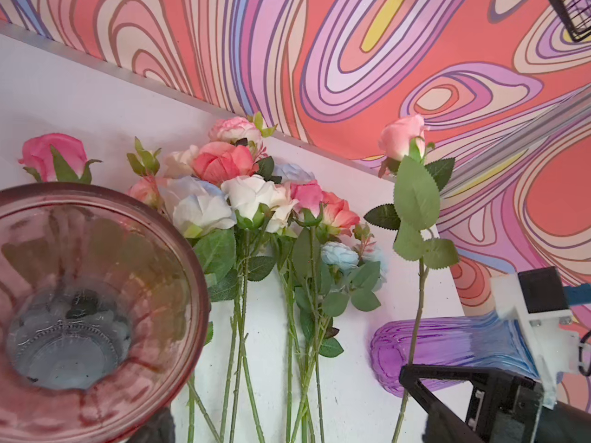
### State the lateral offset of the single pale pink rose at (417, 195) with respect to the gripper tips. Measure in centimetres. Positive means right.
11.7

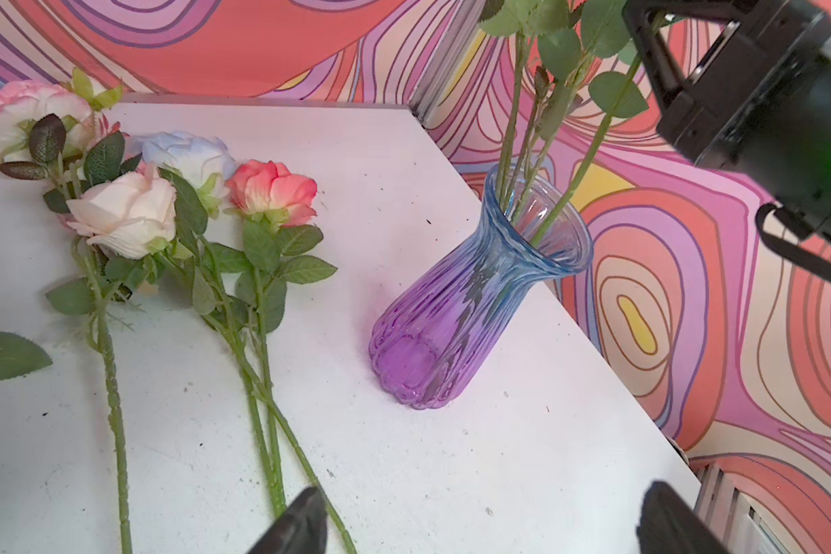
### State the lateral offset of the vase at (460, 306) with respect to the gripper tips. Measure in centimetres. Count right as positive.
-1.3

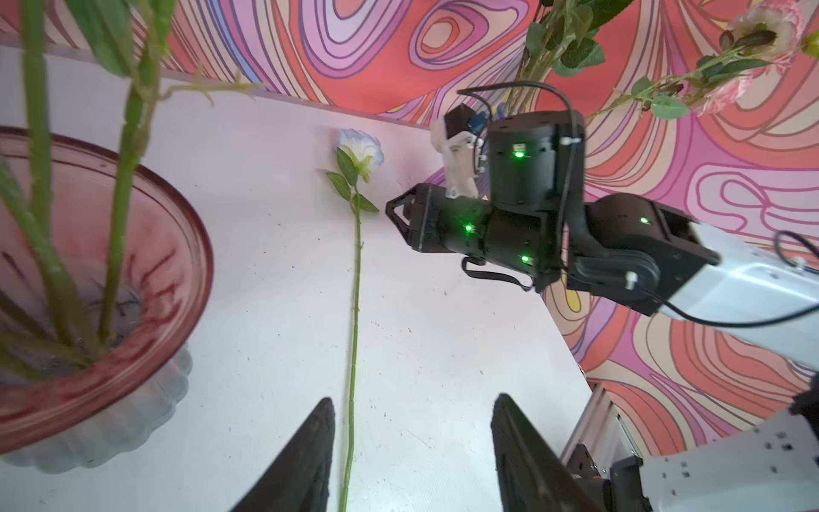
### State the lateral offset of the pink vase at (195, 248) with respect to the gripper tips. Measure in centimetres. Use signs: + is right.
-8.9

